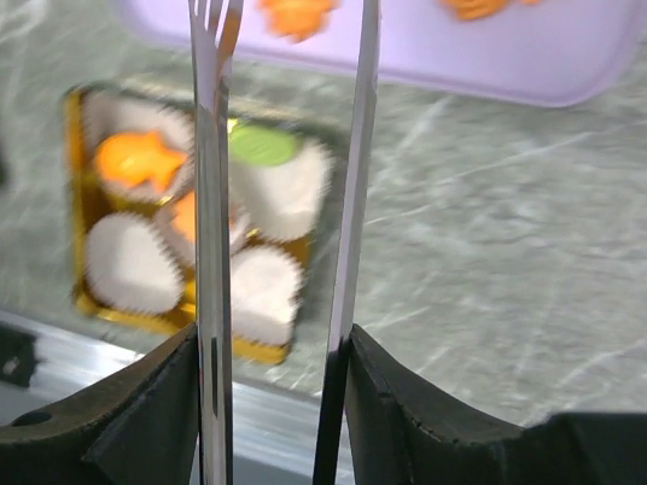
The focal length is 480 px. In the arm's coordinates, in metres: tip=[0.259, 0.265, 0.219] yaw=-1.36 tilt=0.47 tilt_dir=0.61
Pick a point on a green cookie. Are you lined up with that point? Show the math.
Green cookie: at (258, 145)
Going straight down, the gripper lands at: (342, 175)
Offset right in the picture ≈ -0.051 m
Offset up in the picture ≈ 0.025 m
Picture right, in the arm's axes = (cos(yaw), sin(yaw)) = (cos(-1.36), sin(-1.36)) = (0.209, -0.978)
Picture up, in the arm's axes = (-sin(yaw), cos(yaw)) = (0.978, 0.209)
Move = offset right × picture right + offset up × picture up = -0.051 × (0.209, -0.978) + 0.025 × (0.978, 0.209) = (0.014, 0.055) m
Goal = tip + move = (0.259, 0.265) + (0.014, 0.055) = (0.273, 0.320) m
Distance to move = √(0.014² + 0.055²) = 0.057 m
Lined up (within 0.02 m)? 0.057 ≥ 0.02, so no
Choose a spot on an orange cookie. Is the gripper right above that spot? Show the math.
Orange cookie: at (467, 11)
Going straight down, the gripper lands at: (342, 175)
Offset right in the picture ≈ 0.068 m
Offset up in the picture ≈ 0.099 m
Picture right, in the arm's axes = (cos(yaw), sin(yaw)) = (cos(-1.36), sin(-1.36)) = (0.209, -0.978)
Picture up, in the arm's axes = (-sin(yaw), cos(yaw)) = (0.978, 0.209)
Move = offset right × picture right + offset up × picture up = 0.068 × (0.209, -0.978) + 0.099 × (0.978, 0.209) = (0.111, -0.046) m
Goal = tip + move = (0.259, 0.265) + (0.111, -0.046) = (0.370, 0.219) m
Distance to move = √(0.111² + (-0.046)²) = 0.120 m
Lined up (within 0.02 m)? 0.120 ≥ 0.02, so no
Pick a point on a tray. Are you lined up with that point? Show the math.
Tray: at (551, 53)
Going straight down, the gripper lands at: (342, 175)
Offset right in the picture ≈ 0.119 m
Offset up in the picture ≈ 0.078 m
Picture right, in the arm's axes = (cos(yaw), sin(yaw)) = (cos(-1.36), sin(-1.36)) = (0.209, -0.978)
Picture up, in the arm's axes = (-sin(yaw), cos(yaw)) = (0.978, 0.209)
Move = offset right × picture right + offset up × picture up = 0.119 × (0.209, -0.978) + 0.078 × (0.978, 0.209) = (0.101, -0.100) m
Goal = tip + move = (0.259, 0.265) + (0.101, -0.100) = (0.360, 0.165) m
Distance to move = √(0.101² + (-0.100)²) = 0.142 m
Lined up (within 0.02 m)? 0.142 ≥ 0.02, so no
